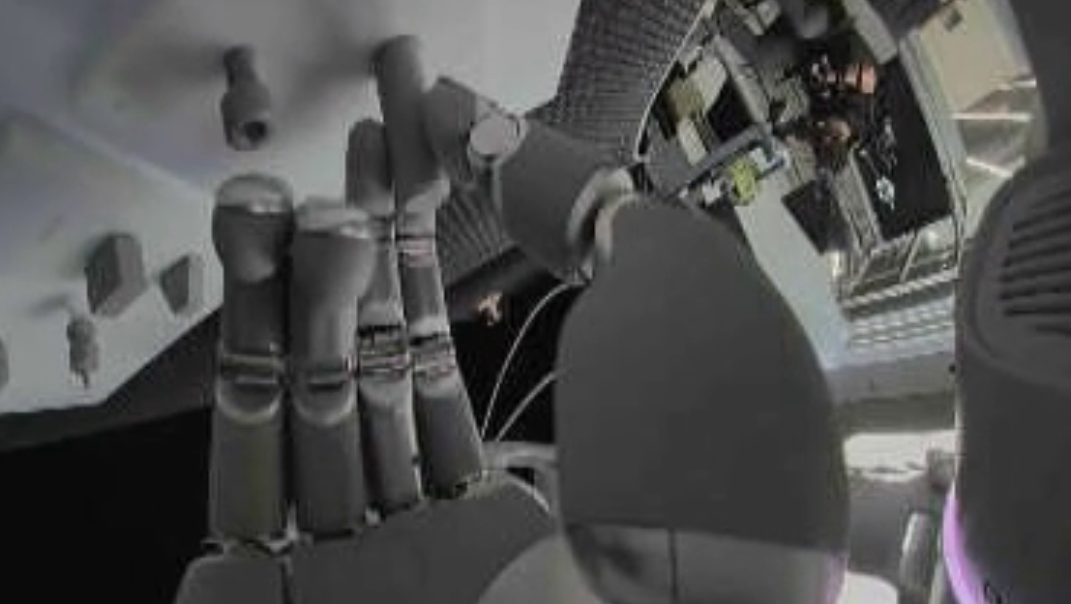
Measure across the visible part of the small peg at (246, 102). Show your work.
Real size ≈ 2.2 cm
Edges: (246, 47), (246, 149)
Size in pixels = 149 - 47 = 102 px
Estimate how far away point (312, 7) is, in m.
0.088
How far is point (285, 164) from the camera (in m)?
0.139
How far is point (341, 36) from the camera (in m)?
0.103
